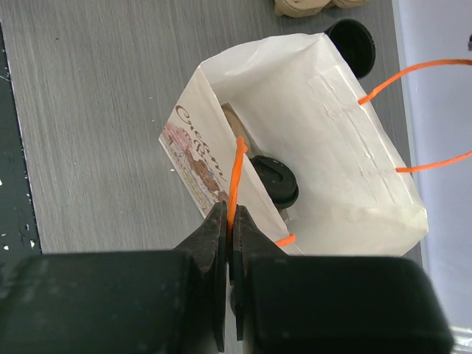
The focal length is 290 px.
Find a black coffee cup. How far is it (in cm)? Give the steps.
Position in the image: (348, 33)
Opposite edges: (339, 21), (372, 67)
Span in pixels = sqrt((372 - 339)**2 + (67 - 21)**2) = 57 px
Actual span ~ 8.4 cm
Depth = focal length * actual span / span in pixels = 290 * 8.4 / 57 = 42.7 cm
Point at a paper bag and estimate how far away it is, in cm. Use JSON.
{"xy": [290, 88], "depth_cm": 30.8}
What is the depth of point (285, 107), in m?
0.338
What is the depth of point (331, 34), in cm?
44.8
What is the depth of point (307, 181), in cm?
38.8
